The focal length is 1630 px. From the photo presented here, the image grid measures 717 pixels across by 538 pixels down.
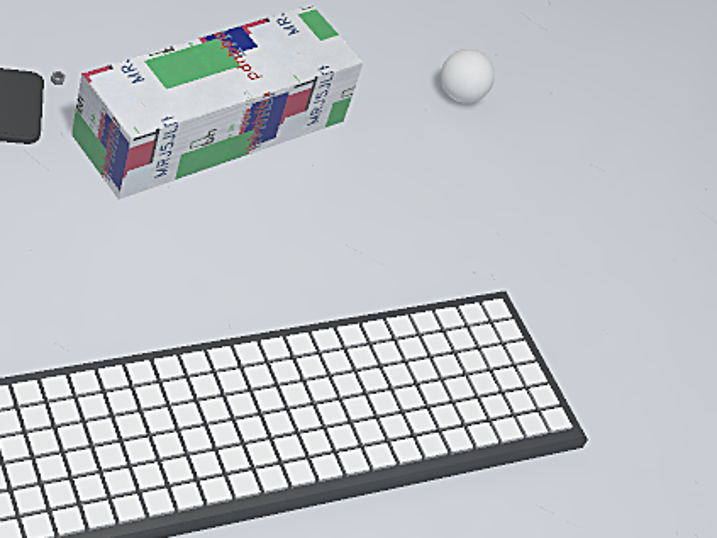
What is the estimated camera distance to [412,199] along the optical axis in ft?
4.059

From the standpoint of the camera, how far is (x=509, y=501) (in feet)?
3.548

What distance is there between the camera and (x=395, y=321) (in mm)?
1133

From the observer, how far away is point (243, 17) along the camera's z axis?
132.3cm

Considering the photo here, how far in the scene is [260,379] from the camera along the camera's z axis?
1.072 meters

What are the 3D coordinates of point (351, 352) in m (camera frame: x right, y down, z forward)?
(-0.005, 0.056, 1.106)

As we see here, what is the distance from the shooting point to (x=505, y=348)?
1145 millimetres

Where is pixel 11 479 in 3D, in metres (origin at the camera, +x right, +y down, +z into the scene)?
(-0.210, 0.127, 0.977)

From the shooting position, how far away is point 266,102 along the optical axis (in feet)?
3.891

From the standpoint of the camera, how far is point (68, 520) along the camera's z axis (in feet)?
3.182

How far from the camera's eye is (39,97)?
47.18 inches
